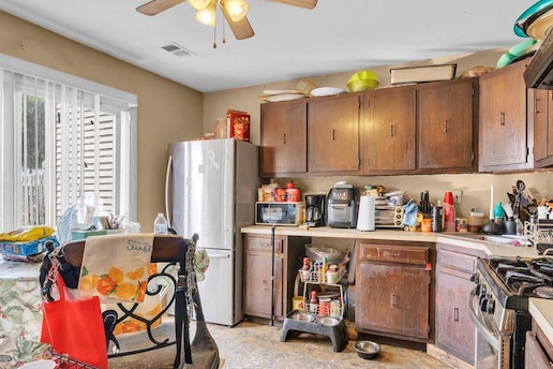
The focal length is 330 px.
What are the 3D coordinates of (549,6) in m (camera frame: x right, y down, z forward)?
(1.24, -0.81, 1.45)

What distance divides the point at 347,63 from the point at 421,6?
1.02 meters

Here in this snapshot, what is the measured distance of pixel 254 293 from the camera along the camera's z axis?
3.10 meters

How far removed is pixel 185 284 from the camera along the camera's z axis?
1.22m

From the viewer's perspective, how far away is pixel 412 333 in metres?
2.46

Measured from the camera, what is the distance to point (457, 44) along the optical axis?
264cm

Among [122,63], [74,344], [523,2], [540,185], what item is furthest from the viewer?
[122,63]

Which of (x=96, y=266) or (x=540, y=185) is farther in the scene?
(x=540, y=185)

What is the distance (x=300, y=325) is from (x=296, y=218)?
3.17ft

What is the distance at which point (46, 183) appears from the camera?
253 centimetres

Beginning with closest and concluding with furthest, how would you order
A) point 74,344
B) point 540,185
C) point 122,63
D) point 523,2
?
point 74,344 → point 523,2 → point 540,185 → point 122,63

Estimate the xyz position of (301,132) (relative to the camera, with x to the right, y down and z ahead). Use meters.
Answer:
(0.25, -0.51, 3.22)

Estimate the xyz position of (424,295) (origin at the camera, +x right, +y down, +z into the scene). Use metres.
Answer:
(1.14, 0.85, 2.43)

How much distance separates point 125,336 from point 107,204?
1821mm

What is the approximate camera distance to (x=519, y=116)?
7.07 feet

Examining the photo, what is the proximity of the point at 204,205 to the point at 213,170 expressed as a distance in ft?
1.17

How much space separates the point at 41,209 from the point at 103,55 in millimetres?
1424

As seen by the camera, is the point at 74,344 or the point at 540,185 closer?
the point at 74,344

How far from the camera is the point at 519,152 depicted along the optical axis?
2.15 meters

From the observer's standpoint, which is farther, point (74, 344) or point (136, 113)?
point (136, 113)

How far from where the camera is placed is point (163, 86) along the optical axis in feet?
11.9

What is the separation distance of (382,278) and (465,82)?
1713 mm

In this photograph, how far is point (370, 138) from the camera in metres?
2.93
